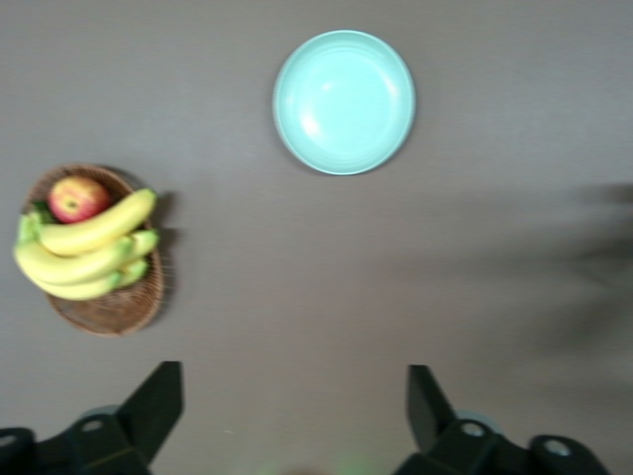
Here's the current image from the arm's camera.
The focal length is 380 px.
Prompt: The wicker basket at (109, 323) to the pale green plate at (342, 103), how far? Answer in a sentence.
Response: Measured in 3D, the distance from the wicker basket at (109, 323) to the pale green plate at (342, 103) is 51.6 centimetres.

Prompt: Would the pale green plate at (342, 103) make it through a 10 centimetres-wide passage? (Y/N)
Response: N

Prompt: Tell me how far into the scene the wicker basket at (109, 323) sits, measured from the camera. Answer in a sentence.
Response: From where the picture was taken, the wicker basket at (109, 323) is about 63.2 centimetres away.

